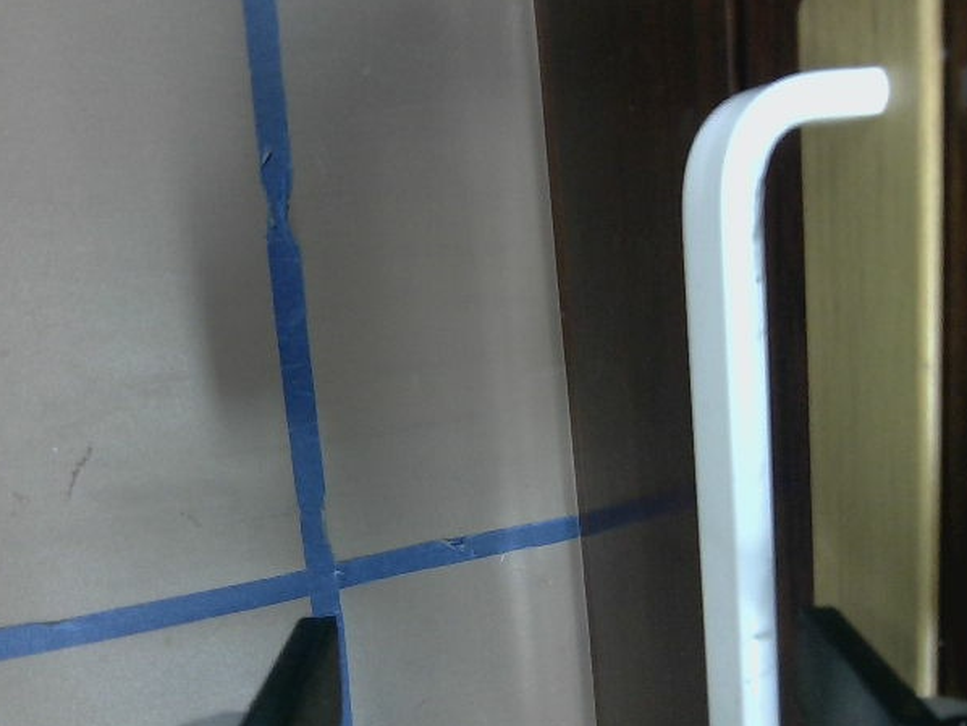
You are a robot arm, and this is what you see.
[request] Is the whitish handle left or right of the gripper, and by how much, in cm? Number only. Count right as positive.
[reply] +2.4
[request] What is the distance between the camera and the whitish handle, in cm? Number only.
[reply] 11.7
